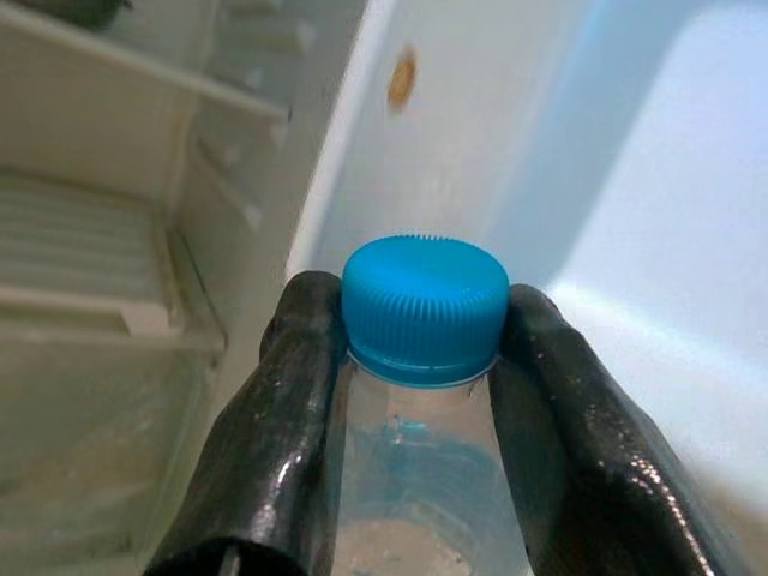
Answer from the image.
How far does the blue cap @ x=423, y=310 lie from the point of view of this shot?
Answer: ~7.6 centimetres
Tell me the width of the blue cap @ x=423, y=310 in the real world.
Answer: ~2.8 centimetres
